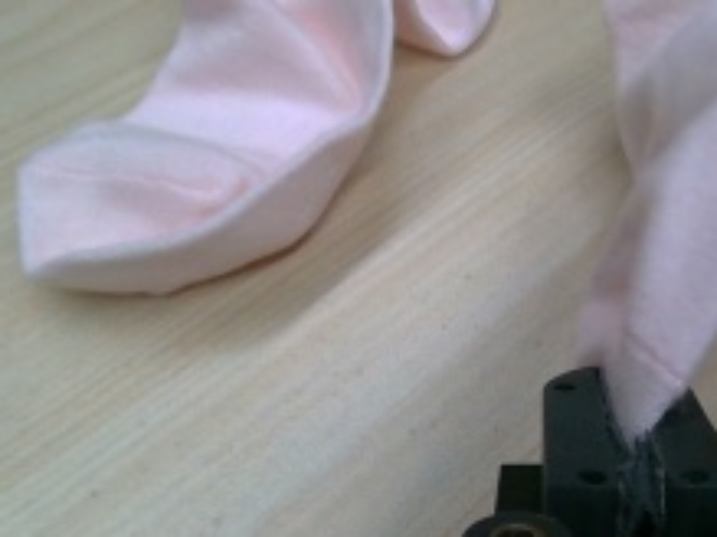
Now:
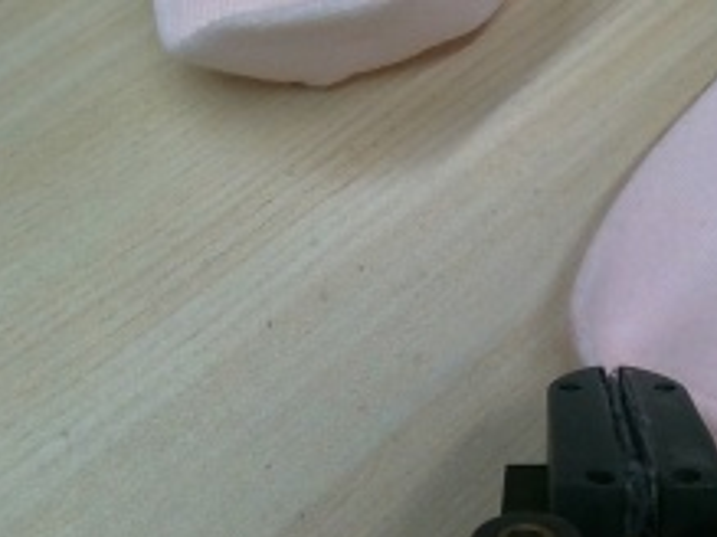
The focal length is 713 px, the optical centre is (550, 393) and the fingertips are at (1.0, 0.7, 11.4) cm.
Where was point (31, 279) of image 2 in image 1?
out of view
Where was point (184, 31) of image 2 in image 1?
[41, 260]
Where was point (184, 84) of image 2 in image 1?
[45, 297]
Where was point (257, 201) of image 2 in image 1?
[97, 390]
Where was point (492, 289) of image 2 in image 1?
[290, 456]
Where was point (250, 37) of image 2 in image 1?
[90, 266]
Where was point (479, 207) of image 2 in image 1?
[285, 389]
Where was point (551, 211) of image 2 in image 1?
[345, 390]
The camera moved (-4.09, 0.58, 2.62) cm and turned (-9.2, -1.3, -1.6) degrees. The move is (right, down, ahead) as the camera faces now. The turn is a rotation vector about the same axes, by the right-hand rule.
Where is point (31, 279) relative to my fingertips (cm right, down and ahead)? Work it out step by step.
Match in image 1: out of view, so can't triangulate
Estimated depth ≈ 11.4 cm
Right of the camera = (x − centre x) × depth ÷ focal length = (31 − 550) × 11.4 ÷ 713 = -8.3 cm
Down from the camera = (y − centre y) × depth ÷ focal length = (279 − 393) × 11.4 ÷ 713 = -1.8 cm
From the fingertips = (right, down, depth) − fingertips = (-8.3, -1.8, 11.4) − (1.0, 0.7, 11.4) = (-9.3, -2.5, 0.0) cm
If I closed now, would that point be between the fingertips? no
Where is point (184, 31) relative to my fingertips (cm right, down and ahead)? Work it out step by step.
Match in image 1: (41, 260)
Lens distortion: small
With the camera's turn undone = (41, 260) rotated by (9.2, 1.3, 1.6) degrees = (48, 125)
Shift in x = 48 − 184 = -136 px
Pixels from centre = 48 − 550 = -502 px
Depth = (focal length × move right − pixels from centre × move ahead) ÷ shift = (713 × (-4.09) − (-502) × 2.62) ÷ (-136) = (-2916.17 − (-1315.24)) ÷ (-136) = -1600.93 ÷ (-136) = 11.8 cm
Right of the camera = (x − centre x) × depth ÷ focal length = (184 − 550) × 11.8 ÷ 713 = -6.1 cm
Down from the camera = (y − centre y) × depth ÷ focal length = (31 − 393) × 11.8 ÷ 713 = -6.0 cm
From the fingertips = (right, down, depth) − fingertips = (-6.1, -6.0, 11.8) − (1.0, 0.7, 11.4) = (-7.1, -6.7, 0.4) cm
If I closed now, would that point be between the fingertips? no
